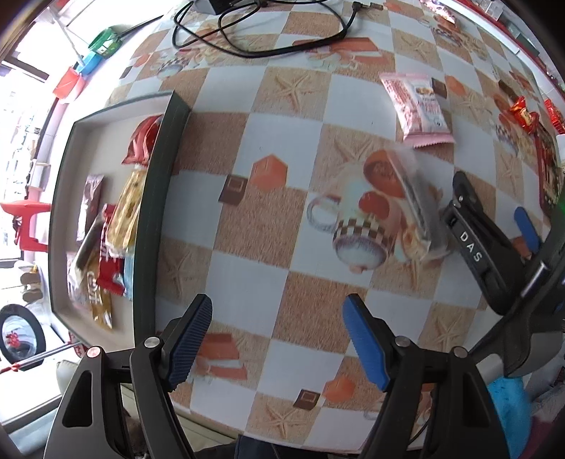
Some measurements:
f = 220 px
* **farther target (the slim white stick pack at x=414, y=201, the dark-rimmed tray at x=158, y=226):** The dark-rimmed tray
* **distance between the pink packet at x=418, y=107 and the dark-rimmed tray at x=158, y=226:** 10.9 inches
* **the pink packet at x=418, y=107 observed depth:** 6.0 inches
